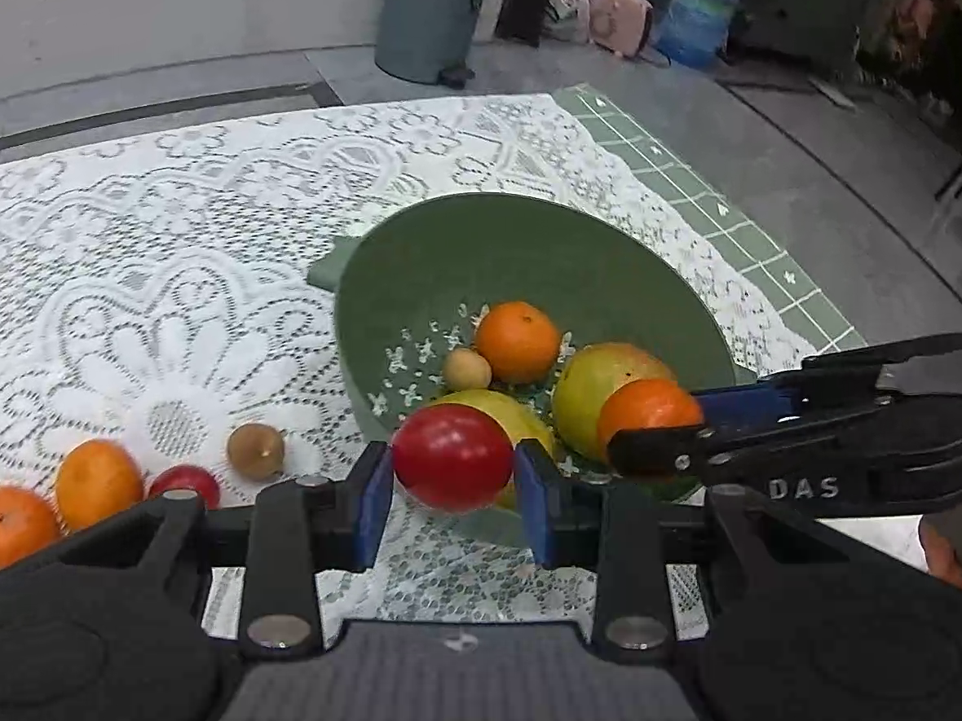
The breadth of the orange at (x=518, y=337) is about 4.6 cm.
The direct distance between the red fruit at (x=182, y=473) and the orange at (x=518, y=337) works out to 18.6 cm.
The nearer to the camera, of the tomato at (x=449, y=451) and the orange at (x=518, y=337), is the tomato.
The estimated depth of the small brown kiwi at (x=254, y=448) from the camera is 26.3 cm.
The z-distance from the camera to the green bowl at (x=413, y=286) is 33.7 cm.
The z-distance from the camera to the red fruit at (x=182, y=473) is 24.0 cm.
